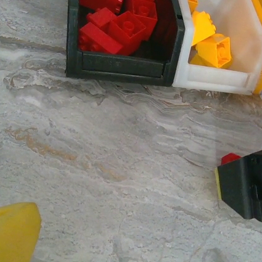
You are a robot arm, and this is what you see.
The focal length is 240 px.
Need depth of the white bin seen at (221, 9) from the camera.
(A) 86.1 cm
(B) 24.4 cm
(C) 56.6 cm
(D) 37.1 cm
(D)
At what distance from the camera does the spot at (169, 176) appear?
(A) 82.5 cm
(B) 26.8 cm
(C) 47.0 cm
(B)
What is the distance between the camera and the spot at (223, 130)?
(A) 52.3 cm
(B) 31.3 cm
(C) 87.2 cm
(B)
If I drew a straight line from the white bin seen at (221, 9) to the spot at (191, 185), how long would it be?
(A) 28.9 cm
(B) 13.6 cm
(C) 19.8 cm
(A)
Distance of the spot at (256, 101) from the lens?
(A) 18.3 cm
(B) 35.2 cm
(B)
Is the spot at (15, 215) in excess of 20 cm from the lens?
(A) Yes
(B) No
(B)
